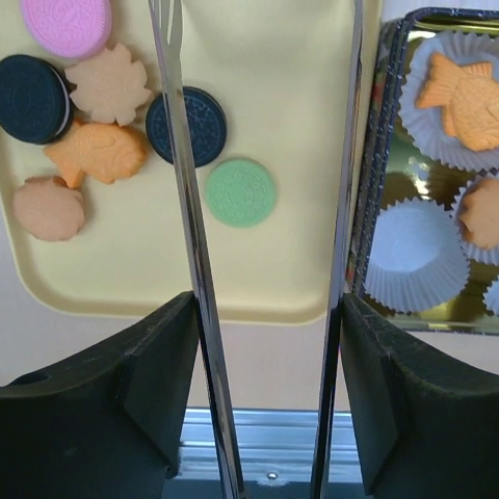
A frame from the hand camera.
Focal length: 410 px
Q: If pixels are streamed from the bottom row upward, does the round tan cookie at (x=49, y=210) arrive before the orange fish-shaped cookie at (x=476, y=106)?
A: yes
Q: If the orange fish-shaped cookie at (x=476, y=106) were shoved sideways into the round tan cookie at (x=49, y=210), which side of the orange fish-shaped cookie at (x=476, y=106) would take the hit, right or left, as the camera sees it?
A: left
